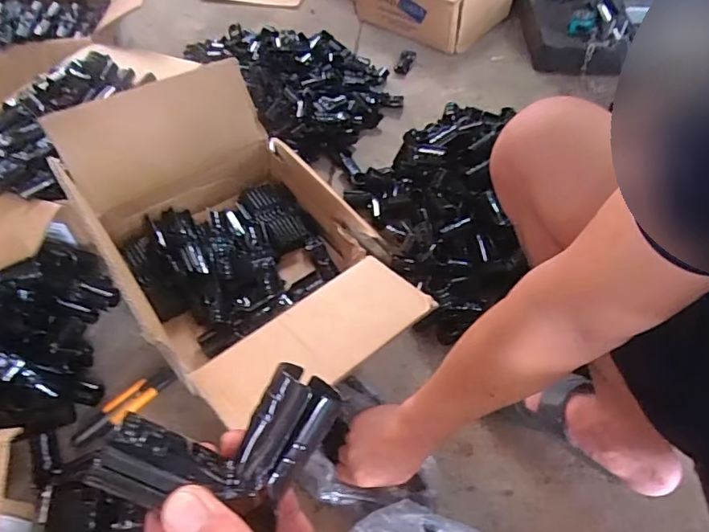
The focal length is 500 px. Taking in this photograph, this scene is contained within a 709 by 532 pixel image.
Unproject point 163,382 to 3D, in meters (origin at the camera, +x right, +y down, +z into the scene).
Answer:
(-0.286, 0.175, 0.753)

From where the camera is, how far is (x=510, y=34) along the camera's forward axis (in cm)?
133.4

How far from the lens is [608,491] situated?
0.67 metres

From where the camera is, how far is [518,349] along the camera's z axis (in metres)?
0.42

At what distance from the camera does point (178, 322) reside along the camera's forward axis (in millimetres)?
744

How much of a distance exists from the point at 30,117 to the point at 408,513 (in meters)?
0.91

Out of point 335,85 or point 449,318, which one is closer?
point 449,318

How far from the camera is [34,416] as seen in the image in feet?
2.24

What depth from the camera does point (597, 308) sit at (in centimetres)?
36.3

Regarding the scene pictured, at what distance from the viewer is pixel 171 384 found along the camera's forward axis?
0.74 m

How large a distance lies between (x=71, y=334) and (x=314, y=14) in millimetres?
1171

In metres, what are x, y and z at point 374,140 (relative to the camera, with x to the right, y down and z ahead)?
(0.044, -0.273, 1.091)

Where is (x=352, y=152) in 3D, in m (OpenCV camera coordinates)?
(-0.004, -0.241, 1.065)

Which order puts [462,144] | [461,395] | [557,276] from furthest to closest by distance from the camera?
[462,144], [461,395], [557,276]

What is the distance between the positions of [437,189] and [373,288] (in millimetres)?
241

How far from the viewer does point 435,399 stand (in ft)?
1.67

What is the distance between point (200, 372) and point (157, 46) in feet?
4.23

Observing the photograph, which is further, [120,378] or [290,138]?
[290,138]

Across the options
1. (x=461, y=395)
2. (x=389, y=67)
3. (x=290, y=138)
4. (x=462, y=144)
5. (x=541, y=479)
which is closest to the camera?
(x=461, y=395)

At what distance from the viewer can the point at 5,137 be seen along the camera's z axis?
0.85 m

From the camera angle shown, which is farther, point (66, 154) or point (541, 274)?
point (66, 154)

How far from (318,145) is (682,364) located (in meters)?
0.77

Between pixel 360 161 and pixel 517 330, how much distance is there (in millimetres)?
741
